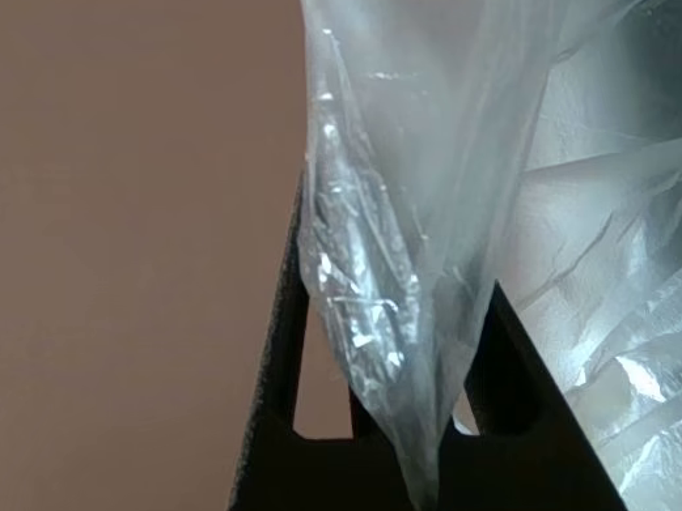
Tell me the distance from the camera to the point at [145, 24]. Measure in metres. Round it.
0.34 m.

i need the depth for the point at [100, 181]
Measure in metres. Round it.
0.36 m.

Tell me the distance from the camera to the point at [7, 127]. Measure in metres. Round it.
0.37 m.

